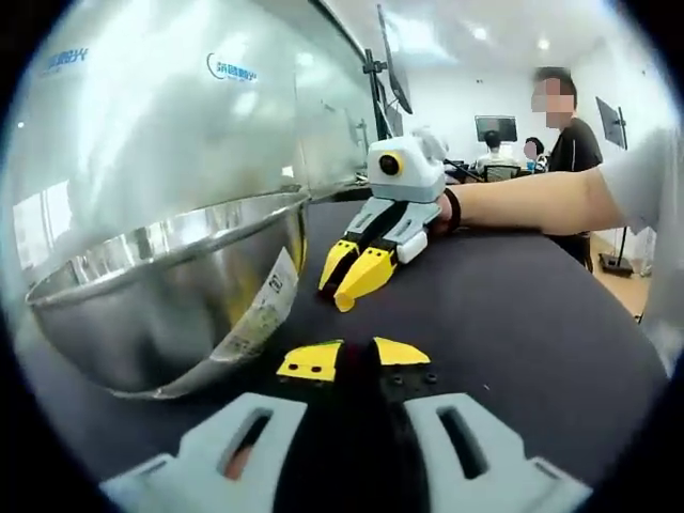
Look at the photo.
**Question:** How far is it from pixel (491, 331) over to pixel (475, 254), in cm?
**Answer:** 12.6

**Question:** How far is it from pixel (463, 156) over to pixel (168, 210), in cm?
**Answer:** 366.7

**Question:** How far is it from pixel (319, 290) over to pixel (357, 164), in cm?
**Answer:** 195.5

**Question:** How far does the camera sit from pixel (491, 331), in cm?
**Answer:** 11.3

**Question:** What's the difference between how far pixel (168, 210) is and how far pixel (475, 254) is from the camera, in cm?
**Answer:** 20.5

